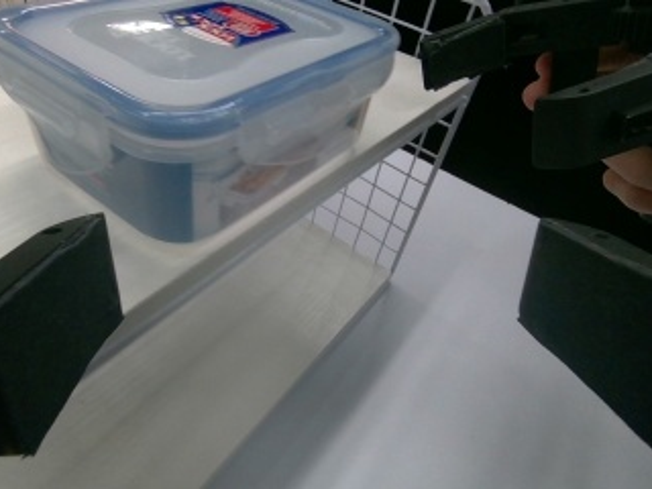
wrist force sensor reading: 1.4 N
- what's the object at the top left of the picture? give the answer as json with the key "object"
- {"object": "plastic food container"}
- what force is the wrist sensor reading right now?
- the wrist force sensor is reading 1.4 N.
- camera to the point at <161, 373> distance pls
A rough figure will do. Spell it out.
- thirty centimetres
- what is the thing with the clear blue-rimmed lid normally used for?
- storing food
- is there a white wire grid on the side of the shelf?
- yes, there is
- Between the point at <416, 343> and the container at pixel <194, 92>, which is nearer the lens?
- the container at pixel <194, 92>
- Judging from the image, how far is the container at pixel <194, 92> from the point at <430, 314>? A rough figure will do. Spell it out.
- thirty-four centimetres
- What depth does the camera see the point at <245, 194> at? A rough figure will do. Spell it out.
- fourteen centimetres
